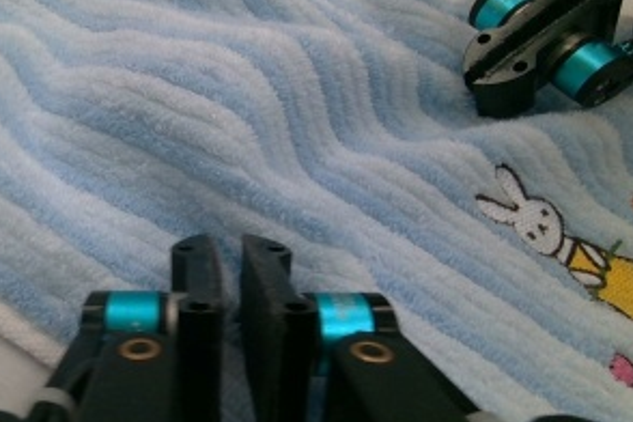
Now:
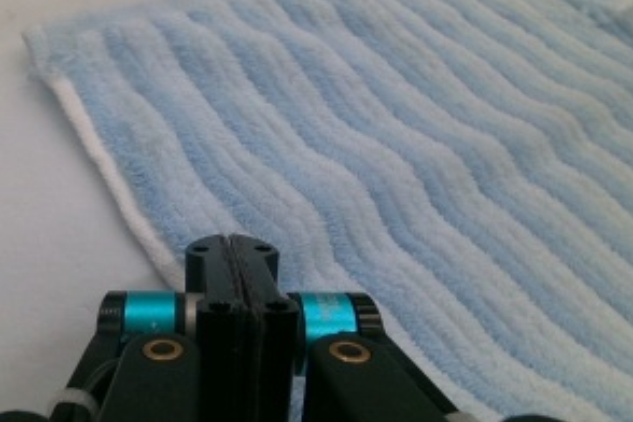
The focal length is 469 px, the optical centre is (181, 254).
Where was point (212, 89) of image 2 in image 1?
out of view
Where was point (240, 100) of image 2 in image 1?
out of view
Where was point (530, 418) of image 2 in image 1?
on the gripper
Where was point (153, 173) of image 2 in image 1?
out of view
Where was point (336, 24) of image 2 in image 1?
out of view
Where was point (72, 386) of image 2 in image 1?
on the gripper
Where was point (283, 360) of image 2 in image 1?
on the gripper
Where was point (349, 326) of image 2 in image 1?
on the gripper
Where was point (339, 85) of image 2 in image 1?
out of view
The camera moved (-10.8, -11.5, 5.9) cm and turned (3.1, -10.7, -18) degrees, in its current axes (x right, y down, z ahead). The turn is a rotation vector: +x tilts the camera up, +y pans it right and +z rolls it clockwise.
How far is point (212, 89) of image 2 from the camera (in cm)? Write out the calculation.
Same point in image 1: out of view, so can't triangulate
Depth ≈ 15.8 cm
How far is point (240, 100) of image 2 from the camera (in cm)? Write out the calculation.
Same point in image 1: out of view, so can't triangulate
Depth ≈ 15.7 cm
